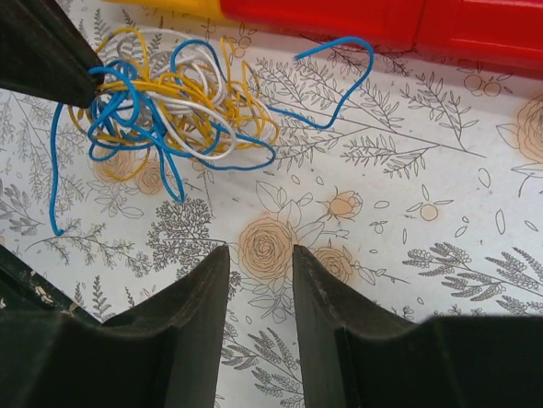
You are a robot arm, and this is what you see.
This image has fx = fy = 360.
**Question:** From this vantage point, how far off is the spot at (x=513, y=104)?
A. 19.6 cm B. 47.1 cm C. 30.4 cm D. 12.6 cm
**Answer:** A.

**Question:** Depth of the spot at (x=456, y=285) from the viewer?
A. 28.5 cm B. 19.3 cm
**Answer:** B.

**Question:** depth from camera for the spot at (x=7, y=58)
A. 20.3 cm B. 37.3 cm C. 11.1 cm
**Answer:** C.

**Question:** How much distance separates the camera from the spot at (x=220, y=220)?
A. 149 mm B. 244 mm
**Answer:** B.

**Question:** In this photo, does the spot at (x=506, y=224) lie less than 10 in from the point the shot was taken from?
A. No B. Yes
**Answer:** B.

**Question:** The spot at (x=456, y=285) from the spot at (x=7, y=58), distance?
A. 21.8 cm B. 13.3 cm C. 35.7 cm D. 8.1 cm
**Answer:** A.

